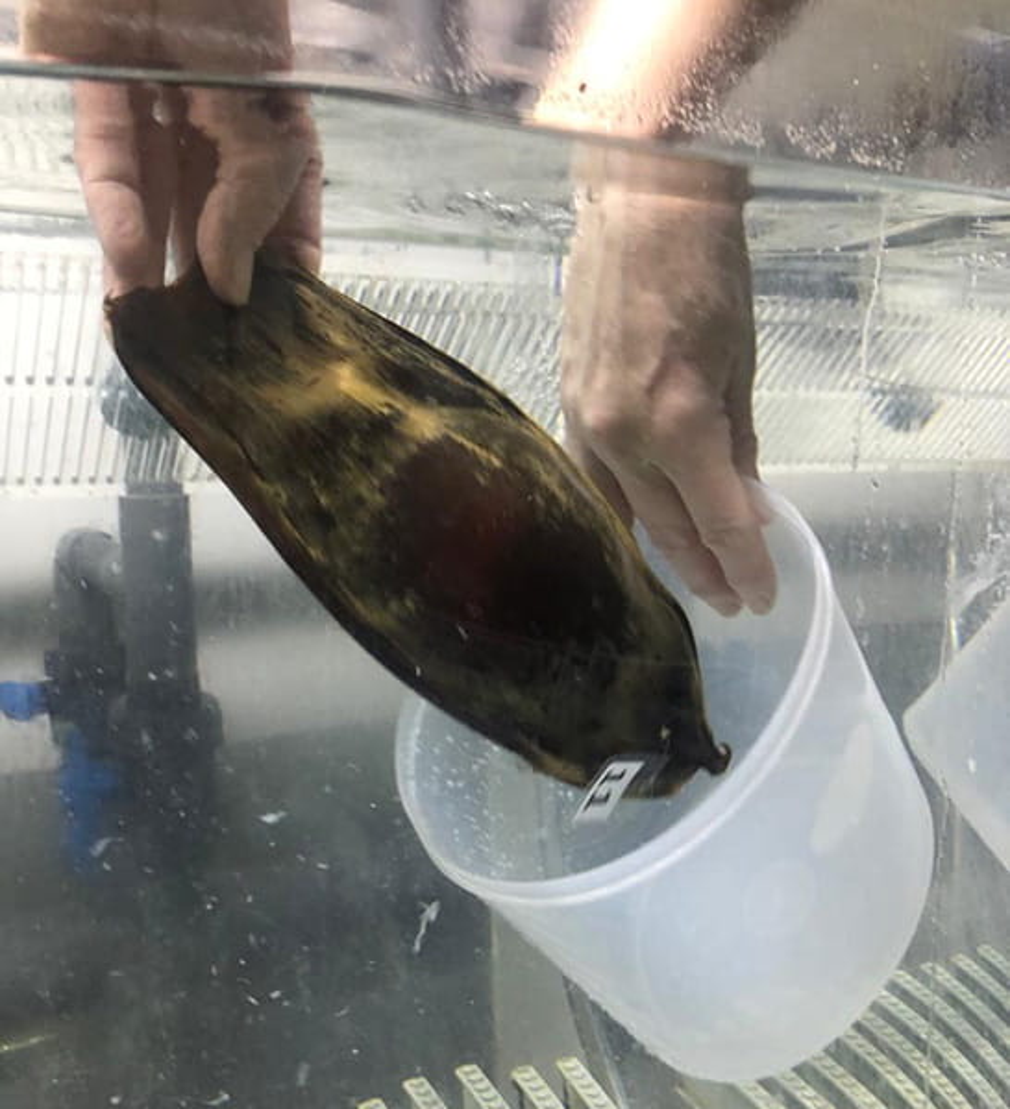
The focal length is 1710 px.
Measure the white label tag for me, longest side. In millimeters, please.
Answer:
30mm
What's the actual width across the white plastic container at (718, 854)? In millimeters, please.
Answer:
156mm
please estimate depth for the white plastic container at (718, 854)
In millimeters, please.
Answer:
538mm
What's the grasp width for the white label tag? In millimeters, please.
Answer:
11mm
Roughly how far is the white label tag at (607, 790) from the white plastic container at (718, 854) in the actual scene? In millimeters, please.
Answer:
60mm
